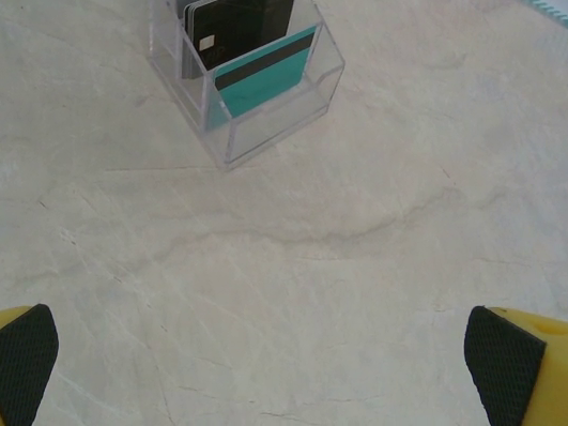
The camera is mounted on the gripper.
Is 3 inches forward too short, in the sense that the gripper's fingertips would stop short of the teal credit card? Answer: Yes
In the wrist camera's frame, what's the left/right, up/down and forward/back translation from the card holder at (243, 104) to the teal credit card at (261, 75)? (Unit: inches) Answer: 0.5 to the right, then 0.7 up, then 0.5 back
